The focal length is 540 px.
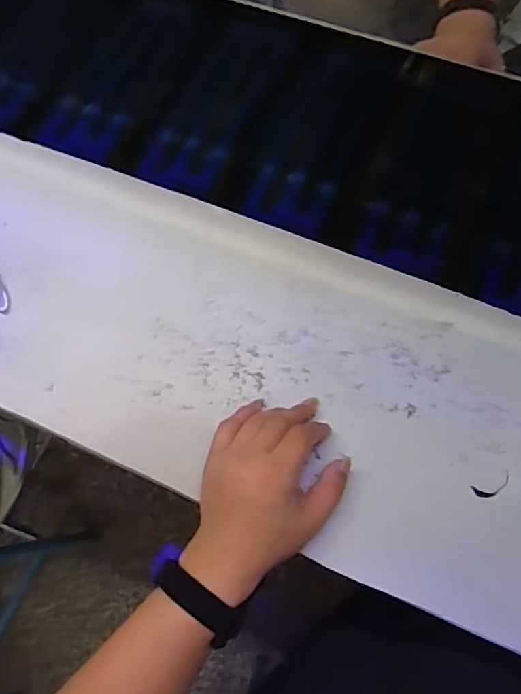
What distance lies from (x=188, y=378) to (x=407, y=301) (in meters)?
0.215

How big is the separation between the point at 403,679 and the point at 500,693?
9.8cm

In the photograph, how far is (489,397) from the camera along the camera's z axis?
46.8cm

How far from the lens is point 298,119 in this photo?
71.1 centimetres

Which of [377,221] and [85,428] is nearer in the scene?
[85,428]

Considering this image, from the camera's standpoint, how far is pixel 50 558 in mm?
1259

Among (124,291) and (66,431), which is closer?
(66,431)

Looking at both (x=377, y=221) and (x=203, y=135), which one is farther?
(x=203, y=135)

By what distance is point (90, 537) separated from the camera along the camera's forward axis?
126.9 centimetres

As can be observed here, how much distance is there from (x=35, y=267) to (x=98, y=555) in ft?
2.949

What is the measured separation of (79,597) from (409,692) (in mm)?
926

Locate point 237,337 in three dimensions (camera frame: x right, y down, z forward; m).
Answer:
(-0.018, -0.007, 0.511)

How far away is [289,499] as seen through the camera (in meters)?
0.398

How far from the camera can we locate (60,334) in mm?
537

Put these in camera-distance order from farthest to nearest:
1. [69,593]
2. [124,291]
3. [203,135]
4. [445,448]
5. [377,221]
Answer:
[69,593]
[203,135]
[377,221]
[124,291]
[445,448]

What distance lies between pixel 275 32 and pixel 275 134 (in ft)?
0.539

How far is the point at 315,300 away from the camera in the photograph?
51.6cm

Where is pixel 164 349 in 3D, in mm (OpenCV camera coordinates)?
(-86, 4, 515)

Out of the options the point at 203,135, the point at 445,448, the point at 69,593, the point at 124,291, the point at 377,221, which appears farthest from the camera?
the point at 69,593

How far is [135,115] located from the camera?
0.732m

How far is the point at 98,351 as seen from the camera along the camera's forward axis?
52.4 centimetres

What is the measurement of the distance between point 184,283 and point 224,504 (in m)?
0.228

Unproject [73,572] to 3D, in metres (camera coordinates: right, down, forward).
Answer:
(-0.416, 0.514, 1.249)
